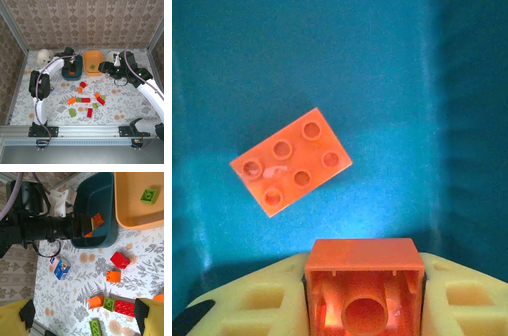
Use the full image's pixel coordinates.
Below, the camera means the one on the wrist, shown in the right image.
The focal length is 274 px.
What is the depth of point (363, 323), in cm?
7.8
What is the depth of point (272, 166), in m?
0.126
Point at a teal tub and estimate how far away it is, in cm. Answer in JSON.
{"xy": [468, 105], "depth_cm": 13.2}
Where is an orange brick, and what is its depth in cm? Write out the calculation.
Pixel: (364, 262)
Edge pixels: (306, 287), (423, 287)
Size in pixels = 423 - 306 = 117 px
Physical size ≈ 2.9 cm
Distance = focal length * physical size / size in pixels = 274 * 2.9 / 117 = 6.8 cm
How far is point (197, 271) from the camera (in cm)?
14.0
